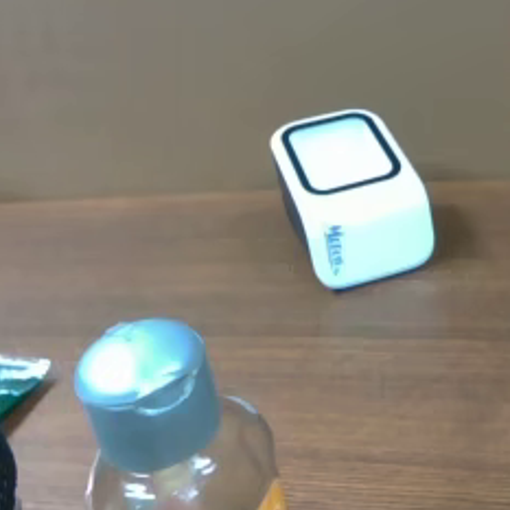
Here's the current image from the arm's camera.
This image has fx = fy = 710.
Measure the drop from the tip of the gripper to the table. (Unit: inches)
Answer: 7.5 in
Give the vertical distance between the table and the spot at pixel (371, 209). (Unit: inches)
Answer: 2.1 in
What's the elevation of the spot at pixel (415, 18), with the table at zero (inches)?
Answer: 5.8 in
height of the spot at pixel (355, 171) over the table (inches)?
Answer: 2.7 in
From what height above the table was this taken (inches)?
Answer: 10.3 in
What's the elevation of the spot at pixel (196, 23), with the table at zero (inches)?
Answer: 6.3 in
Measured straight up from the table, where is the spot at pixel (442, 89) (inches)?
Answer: 3.3 in
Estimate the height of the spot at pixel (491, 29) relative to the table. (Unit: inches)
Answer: 5.2 in
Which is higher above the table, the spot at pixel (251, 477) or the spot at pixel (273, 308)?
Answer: the spot at pixel (251, 477)
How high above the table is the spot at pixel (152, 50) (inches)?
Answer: 5.5 in
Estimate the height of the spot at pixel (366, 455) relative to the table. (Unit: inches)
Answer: 0.0 in
